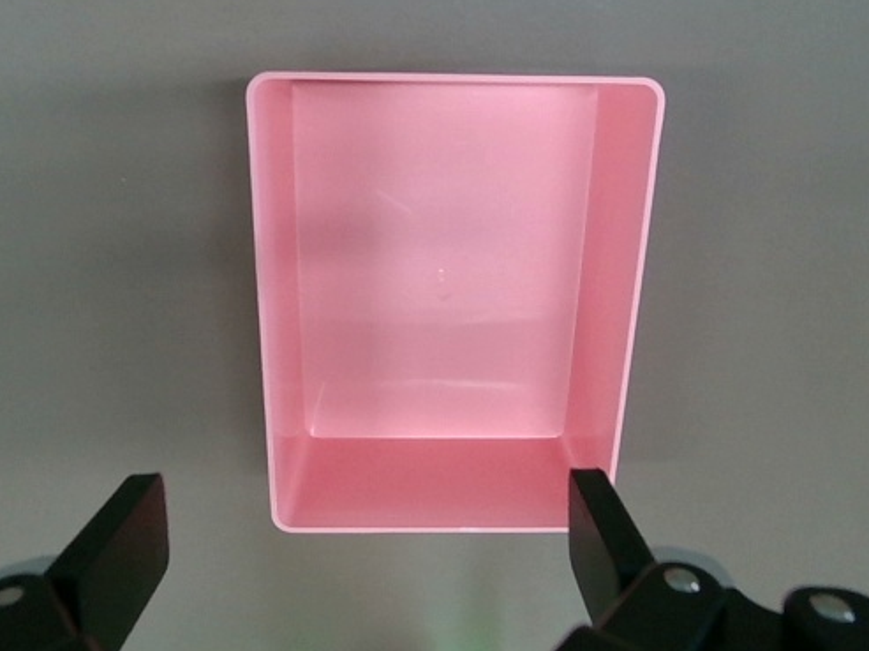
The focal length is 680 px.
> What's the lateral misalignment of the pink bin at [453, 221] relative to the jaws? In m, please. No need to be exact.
right by 0.04
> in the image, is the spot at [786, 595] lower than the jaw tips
yes
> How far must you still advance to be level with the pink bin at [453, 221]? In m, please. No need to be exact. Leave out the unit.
0.36
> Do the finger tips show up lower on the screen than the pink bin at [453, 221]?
yes
